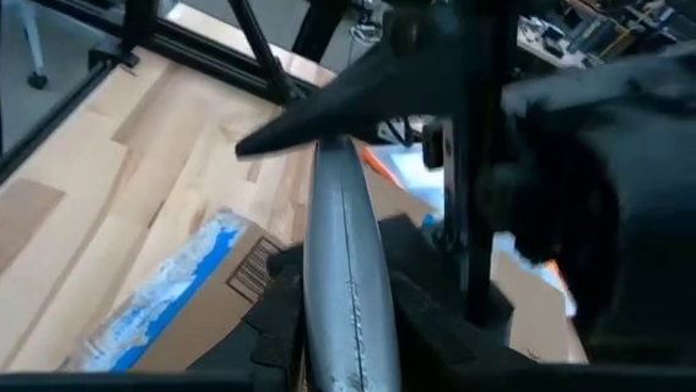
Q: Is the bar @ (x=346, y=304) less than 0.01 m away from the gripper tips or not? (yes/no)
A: no
